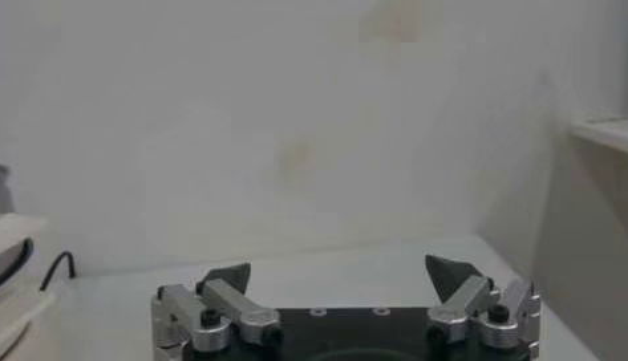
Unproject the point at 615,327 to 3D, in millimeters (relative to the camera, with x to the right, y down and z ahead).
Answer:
(489, 238, 704)

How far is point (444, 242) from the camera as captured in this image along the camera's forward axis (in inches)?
25.42

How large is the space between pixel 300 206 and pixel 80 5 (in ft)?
1.300

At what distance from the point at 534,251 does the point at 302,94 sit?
0.428 meters

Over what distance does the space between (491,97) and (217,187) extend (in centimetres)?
41.0

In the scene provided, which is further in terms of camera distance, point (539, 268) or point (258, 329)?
point (539, 268)

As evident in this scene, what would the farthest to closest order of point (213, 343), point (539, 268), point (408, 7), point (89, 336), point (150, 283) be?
1. point (539, 268)
2. point (150, 283)
3. point (408, 7)
4. point (89, 336)
5. point (213, 343)

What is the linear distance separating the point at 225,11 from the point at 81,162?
0.293 metres

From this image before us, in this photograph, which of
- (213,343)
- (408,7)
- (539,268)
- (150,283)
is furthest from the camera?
(539,268)

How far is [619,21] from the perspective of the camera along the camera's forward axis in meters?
0.582

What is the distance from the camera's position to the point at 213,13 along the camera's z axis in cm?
56.7

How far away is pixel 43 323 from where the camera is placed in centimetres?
39.7

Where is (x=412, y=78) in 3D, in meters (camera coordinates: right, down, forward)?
(0.135, -0.140, 0.596)

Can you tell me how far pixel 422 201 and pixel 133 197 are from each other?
0.421m

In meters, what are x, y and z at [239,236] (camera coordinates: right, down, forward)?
(-0.110, 0.083, 0.653)

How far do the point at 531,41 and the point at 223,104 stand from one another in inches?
16.94

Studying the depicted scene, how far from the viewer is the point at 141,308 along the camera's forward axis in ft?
1.846

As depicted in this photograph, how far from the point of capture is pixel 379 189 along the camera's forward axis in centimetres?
63.8

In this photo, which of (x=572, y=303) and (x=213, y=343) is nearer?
(x=213, y=343)

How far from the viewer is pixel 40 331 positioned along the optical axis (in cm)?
38.9

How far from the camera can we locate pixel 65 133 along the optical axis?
0.607m

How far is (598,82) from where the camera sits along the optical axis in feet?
1.982

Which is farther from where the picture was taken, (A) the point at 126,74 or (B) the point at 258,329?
(A) the point at 126,74
